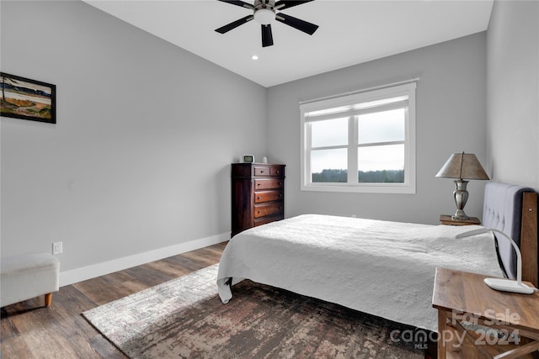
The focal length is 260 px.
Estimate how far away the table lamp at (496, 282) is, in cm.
103.4
